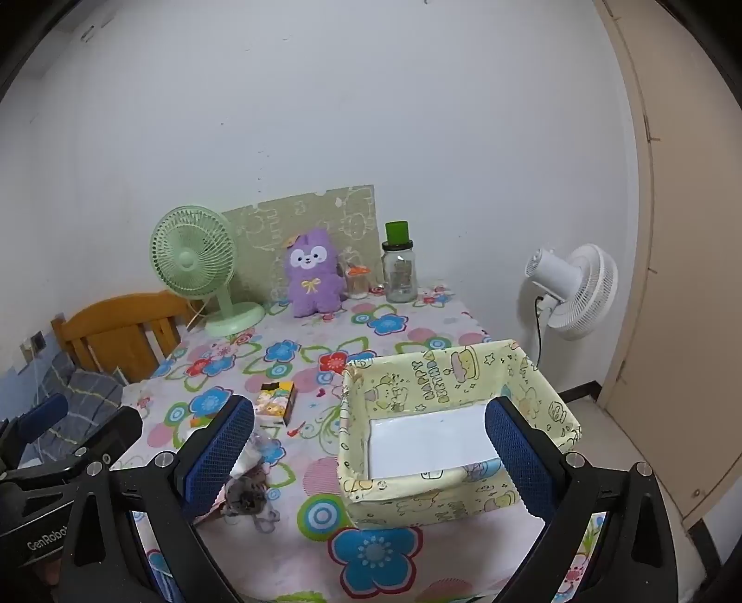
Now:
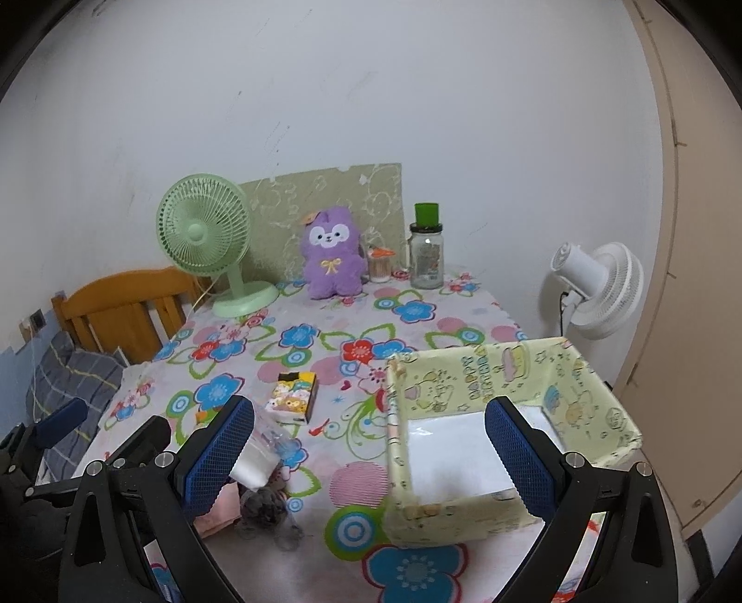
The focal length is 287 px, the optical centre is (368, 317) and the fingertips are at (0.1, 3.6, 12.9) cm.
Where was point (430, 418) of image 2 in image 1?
[391, 418]
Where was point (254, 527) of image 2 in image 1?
[237, 512]
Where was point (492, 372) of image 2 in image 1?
[443, 374]
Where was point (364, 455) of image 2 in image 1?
[333, 451]
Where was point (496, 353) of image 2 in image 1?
[444, 357]
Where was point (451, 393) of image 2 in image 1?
[406, 394]
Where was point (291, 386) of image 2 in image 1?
[272, 394]
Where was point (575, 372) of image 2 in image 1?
[521, 371]
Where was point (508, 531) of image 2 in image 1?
[458, 516]
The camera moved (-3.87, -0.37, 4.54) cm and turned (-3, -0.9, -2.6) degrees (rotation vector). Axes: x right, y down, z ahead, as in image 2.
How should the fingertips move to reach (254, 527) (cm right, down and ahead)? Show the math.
Same point in image 1: (237, 512)
Lens distortion: noticeable, but triangulation still works here
With the camera's turn undone = (237, 512) rotated by (3, 0.9, 2.6) degrees = (239, 484)
Shift in y = 484 − 527 = -43 px
Pixels from centre = 484 − 317 = 167 px
Depth = (focal length × move down − pixels from centre × move ahead) / shift = (287 × (-0.37) − 167 × 4.54) / (-43) = (-106.19 − 758.18) / (-43) = -864.37 / (-43) = 20.1 cm
Right of the camera ≈ -10.8 cm
Down from the camera ≈ 19.8 cm
From the fingertips = (right, down, depth) − fingertips = (-10.8, 19.8, 20.1) − (0.1, 3.6, 12.9) = (-10.9, 16.2, 7.2) cm
If I closed now, would that point be between the fingertips? no
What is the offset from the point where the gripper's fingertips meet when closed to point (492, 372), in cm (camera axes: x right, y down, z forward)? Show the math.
Same point in image 1: (443, 374)
Lens distortion: too large to triangulate
Depth by eye ≈ 26.4 cm
Right of the camera ≈ 12.4 cm
Down from the camera ≈ 5.4 cm
From the fingertips = (right, down, depth) − fingertips = (12.4, 5.4, 26.4) − (0.1, 3.6, 12.9) = (12.3, 1.8, 13.5) cm
If I closed now, would that point be between the fingertips? no
